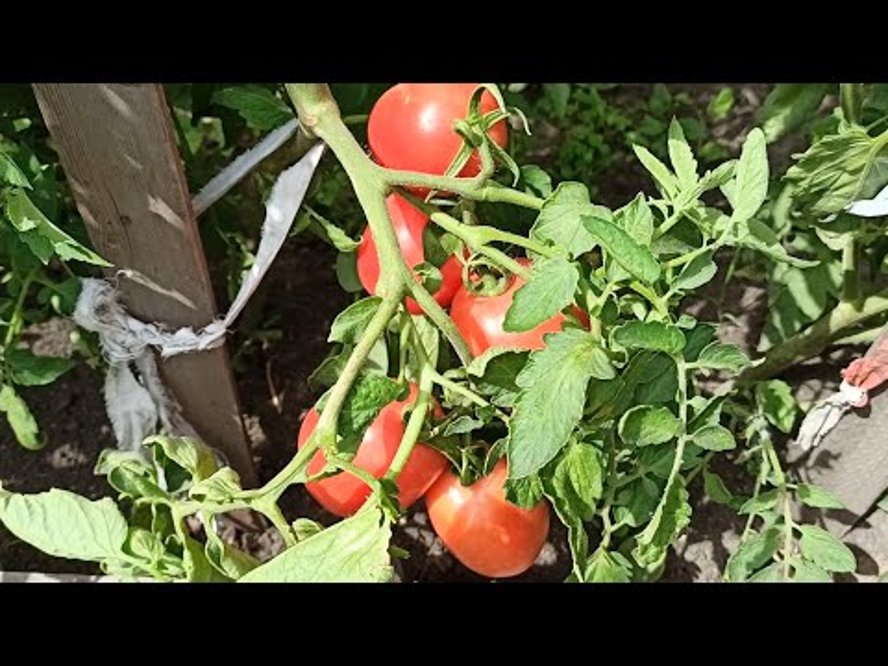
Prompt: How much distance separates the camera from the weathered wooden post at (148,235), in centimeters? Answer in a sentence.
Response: From the lens, the weathered wooden post at (148,235) is about 96.2 centimeters away.

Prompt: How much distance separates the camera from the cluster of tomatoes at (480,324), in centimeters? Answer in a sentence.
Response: From the lens, the cluster of tomatoes at (480,324) is about 89.1 centimeters away.

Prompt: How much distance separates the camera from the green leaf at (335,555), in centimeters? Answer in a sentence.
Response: From the lens, the green leaf at (335,555) is about 78.5 centimeters away.

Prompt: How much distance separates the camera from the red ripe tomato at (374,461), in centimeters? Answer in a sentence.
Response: From the lens, the red ripe tomato at (374,461) is about 88.5 centimeters away.

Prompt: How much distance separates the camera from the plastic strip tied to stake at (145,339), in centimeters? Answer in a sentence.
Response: From the lens, the plastic strip tied to stake at (145,339) is about 101.8 centimeters away.

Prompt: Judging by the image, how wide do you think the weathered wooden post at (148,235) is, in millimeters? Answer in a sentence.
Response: Side to side, the width of the weathered wooden post at (148,235) is about 59 millimeters.

